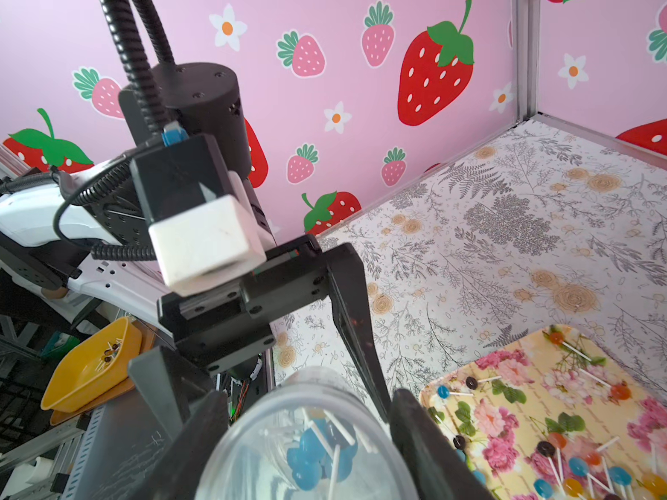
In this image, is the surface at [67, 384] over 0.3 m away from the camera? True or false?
true
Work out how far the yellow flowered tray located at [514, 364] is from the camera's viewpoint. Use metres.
Looks like 0.398 m.
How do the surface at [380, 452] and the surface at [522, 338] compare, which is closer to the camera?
The surface at [380, 452].
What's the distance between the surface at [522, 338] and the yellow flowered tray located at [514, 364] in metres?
Best guess: 0.033 m.
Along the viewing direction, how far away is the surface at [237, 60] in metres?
0.524 m or so.
